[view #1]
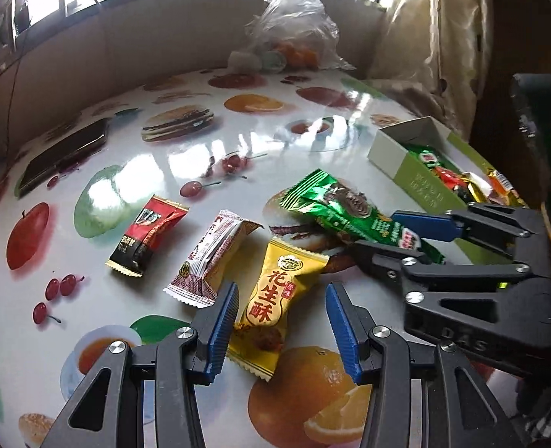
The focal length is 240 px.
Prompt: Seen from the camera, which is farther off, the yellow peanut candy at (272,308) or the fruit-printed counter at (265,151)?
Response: fruit-printed counter

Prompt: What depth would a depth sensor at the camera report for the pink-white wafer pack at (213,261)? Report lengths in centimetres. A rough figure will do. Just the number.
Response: 13

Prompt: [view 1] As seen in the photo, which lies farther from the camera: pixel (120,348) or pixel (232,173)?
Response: pixel (232,173)

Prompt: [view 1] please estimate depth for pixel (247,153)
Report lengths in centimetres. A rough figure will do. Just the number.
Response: 22

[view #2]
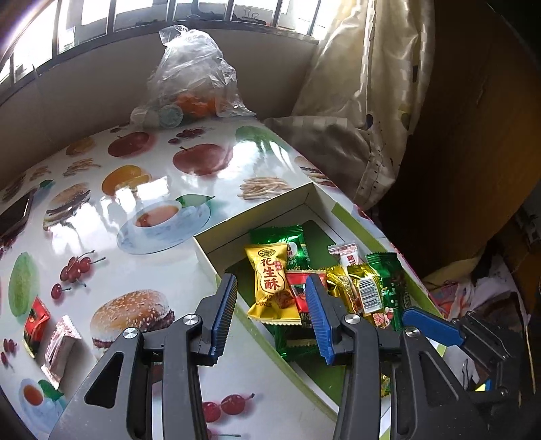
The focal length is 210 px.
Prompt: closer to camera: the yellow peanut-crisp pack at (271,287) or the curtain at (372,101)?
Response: yellow peanut-crisp pack

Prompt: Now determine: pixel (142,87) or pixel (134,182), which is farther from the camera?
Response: pixel (142,87)

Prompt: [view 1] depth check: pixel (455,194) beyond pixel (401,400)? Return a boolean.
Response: true

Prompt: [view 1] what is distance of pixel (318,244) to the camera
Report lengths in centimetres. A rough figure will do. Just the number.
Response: 16

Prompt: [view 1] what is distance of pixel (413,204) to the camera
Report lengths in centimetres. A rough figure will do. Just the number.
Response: 19

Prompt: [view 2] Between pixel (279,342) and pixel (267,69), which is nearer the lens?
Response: pixel (279,342)

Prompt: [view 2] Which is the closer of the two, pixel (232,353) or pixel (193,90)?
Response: pixel (232,353)

